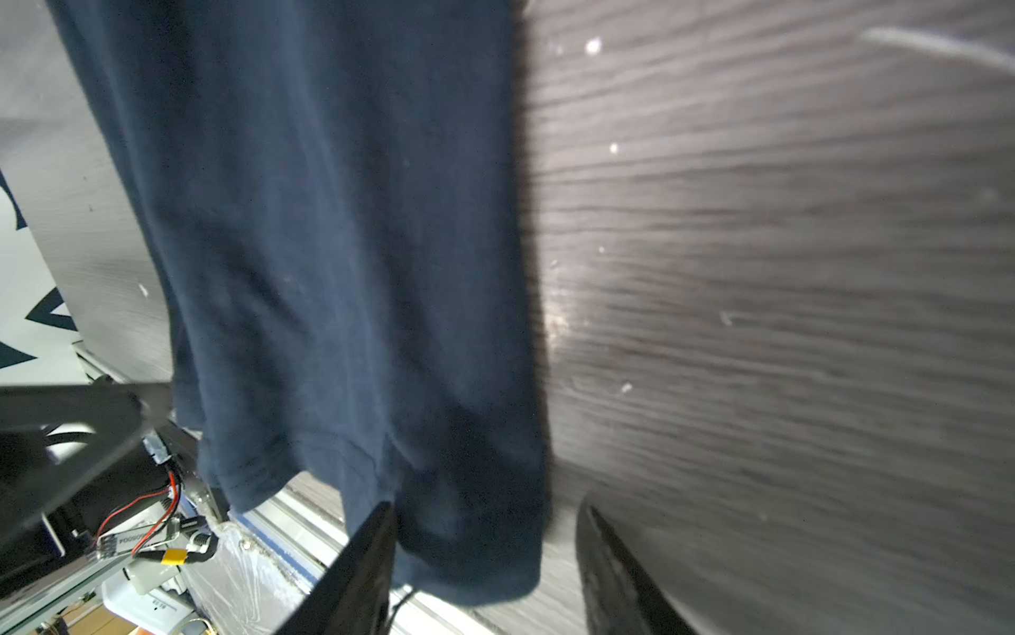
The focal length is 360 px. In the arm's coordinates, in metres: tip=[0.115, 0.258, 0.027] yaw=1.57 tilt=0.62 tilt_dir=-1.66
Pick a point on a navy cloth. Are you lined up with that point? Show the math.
Navy cloth: at (361, 146)
Spot straight below the gripper: (488, 521)
Gap right in the image ~ -0.027 m
Gap up in the image ~ 0.085 m
Image right, in the arm's axes = (cos(yaw), sin(yaw)) = (cos(1.57), sin(1.57)) = (0.001, 1.000)
Image up, in the arm's axes = (-sin(yaw), cos(yaw)) = (-1.000, 0.001)
Move = gap right * image right + gap up * image up = -0.027 * (0.001, 1.000) + 0.085 * (-1.000, 0.001) = (-0.085, -0.027) m
Goal = tip + move = (0.115, 0.258) + (-0.085, -0.027) = (0.030, 0.231) m
Distance to move = sqrt((-0.085)**2 + (-0.027)**2) = 0.089 m
Lined up (within 0.02 m)? 0.089 >= 0.02, so no
